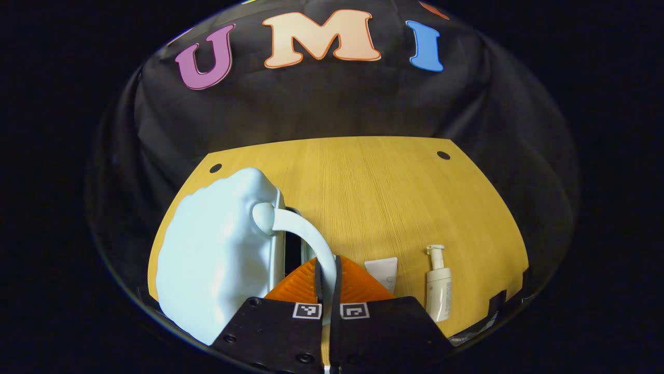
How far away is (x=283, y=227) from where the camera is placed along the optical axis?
13.5 centimetres

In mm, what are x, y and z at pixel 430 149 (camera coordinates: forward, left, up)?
(507, -356, 165)

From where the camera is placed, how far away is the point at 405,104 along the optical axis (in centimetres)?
48.6

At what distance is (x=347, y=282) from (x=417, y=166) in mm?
446

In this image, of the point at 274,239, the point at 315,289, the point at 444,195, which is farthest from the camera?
the point at 444,195

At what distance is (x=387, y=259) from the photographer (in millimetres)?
252

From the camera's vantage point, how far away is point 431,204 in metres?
0.34

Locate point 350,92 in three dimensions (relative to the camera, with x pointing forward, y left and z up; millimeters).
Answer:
(464, -63, 372)

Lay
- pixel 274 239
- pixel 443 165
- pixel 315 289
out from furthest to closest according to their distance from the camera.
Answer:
1. pixel 443 165
2. pixel 274 239
3. pixel 315 289

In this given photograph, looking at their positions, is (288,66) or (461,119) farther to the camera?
(461,119)

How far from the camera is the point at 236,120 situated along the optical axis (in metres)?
0.49

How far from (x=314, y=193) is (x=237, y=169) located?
288 mm

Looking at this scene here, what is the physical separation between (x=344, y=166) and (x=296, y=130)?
0.27m

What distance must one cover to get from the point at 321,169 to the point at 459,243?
400 millimetres

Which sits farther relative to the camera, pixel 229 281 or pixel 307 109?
pixel 307 109

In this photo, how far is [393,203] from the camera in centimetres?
34.5

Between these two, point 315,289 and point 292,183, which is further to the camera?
point 292,183

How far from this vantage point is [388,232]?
0.963 ft

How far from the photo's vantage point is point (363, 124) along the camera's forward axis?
0.57 meters

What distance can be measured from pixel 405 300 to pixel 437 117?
2.237ft

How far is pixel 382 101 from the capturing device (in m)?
0.49

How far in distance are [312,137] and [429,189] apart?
0.45m

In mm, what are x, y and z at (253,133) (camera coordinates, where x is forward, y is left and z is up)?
(556, 299, 246)
